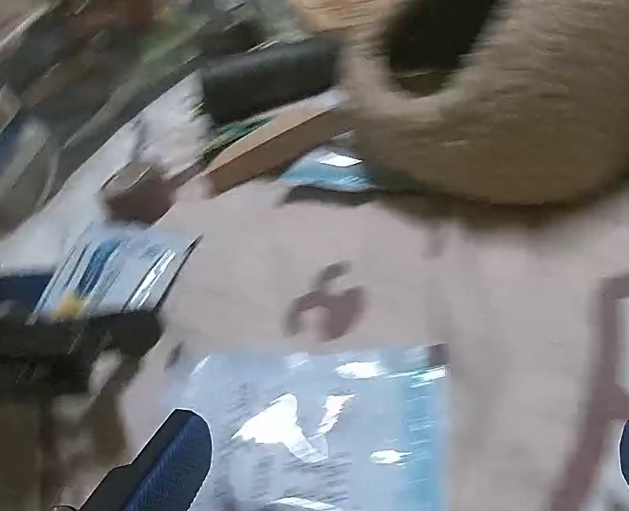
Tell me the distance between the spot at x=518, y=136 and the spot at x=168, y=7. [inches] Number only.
13.3
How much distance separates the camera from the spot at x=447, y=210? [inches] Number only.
8.1
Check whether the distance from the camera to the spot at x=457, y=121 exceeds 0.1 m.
yes
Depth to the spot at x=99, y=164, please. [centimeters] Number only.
36.2
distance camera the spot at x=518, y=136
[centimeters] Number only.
15.7
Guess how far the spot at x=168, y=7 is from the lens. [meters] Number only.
0.365
